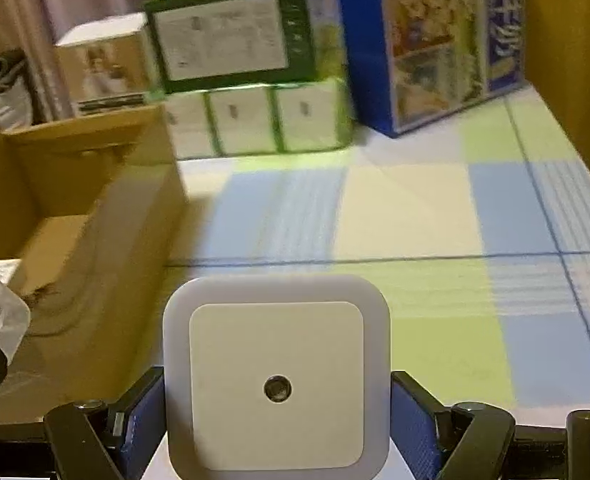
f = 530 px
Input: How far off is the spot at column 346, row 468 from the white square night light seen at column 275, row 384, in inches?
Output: 1.1 inches
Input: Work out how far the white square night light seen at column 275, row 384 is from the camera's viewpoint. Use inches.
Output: 5.2 inches
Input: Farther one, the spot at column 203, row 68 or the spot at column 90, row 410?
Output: the spot at column 203, row 68
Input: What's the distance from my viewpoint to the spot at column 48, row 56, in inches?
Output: 64.9 inches
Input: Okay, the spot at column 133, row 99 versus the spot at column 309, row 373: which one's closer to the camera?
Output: the spot at column 309, row 373
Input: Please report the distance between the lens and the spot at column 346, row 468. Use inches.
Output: 5.0 inches
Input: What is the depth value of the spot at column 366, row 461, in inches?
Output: 5.0 inches
